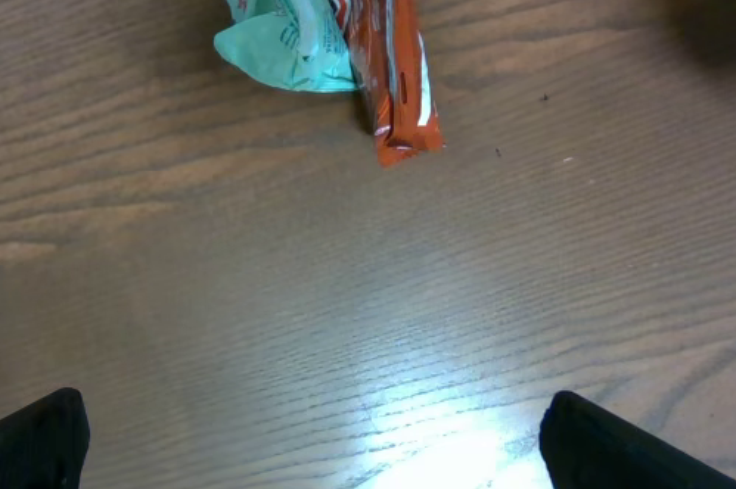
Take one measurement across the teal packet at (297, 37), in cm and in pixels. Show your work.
Actual span ≈ 6.4 cm
Endpoints: (216, 37), (342, 37)
Apparent span = 342 − 216 = 126 px
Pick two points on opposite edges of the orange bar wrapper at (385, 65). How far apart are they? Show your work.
Actual span ≈ 3.5 cm
Endpoints: (354, 75), (423, 54)
Apparent span = √((423 − 354)² + (75 − 54)²) = 72 px
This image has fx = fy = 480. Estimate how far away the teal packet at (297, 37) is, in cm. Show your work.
Distance = focal length × actual span ÷ apparent span = 480 × 6.4 ÷ 126 = 24.4 cm
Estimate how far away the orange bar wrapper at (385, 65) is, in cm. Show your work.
Distance = focal length × actual span ÷ apparent span = 480 × 3.5 ÷ 72 = 23.3 cm
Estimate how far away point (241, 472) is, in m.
0.28
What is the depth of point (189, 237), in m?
0.27
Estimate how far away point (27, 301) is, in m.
0.28
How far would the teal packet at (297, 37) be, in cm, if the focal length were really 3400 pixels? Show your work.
Distance = focal length × actual span ÷ apparent span = 3400 × 6.4 ÷ 126 = 172.7 cm
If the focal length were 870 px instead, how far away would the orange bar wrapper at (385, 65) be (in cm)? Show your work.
Distance = focal length × actual span ÷ apparent span = 870 × 3.5 ÷ 72 = 42.3 cm
